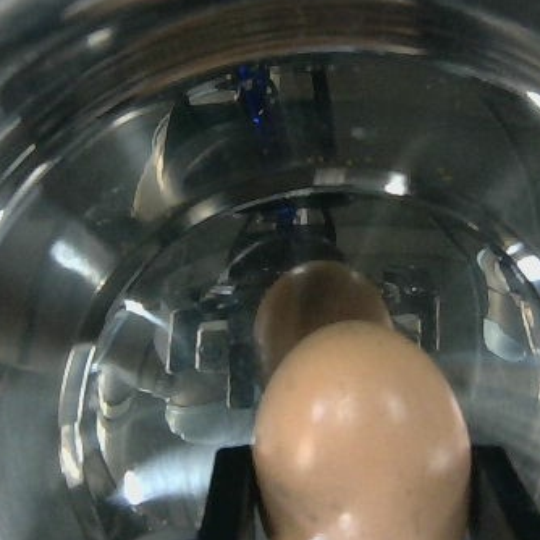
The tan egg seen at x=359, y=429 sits 1.2 in from the gripper's fingertips.
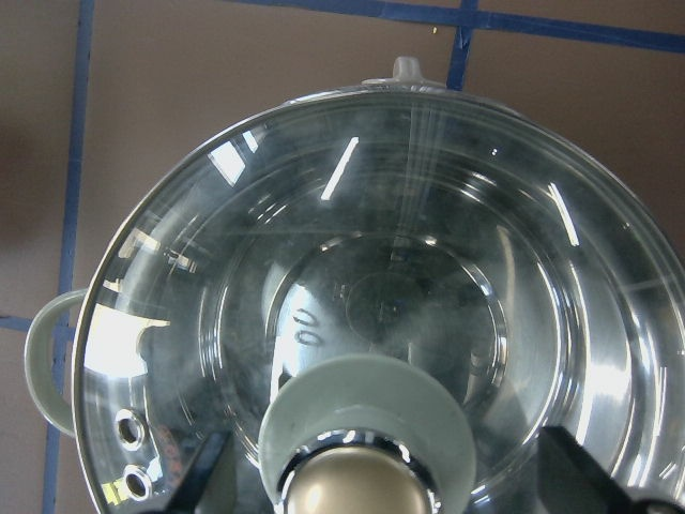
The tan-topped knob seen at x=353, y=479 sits 1.3 in from the gripper's fingertips.
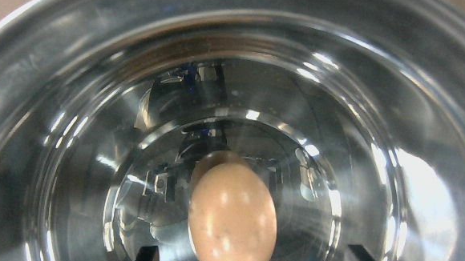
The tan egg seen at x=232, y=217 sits 1.0 in from the gripper's fingertips.
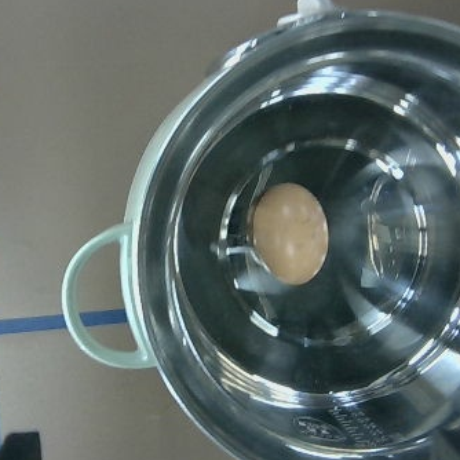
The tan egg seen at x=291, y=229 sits 9.2 in from the gripper's fingertips.
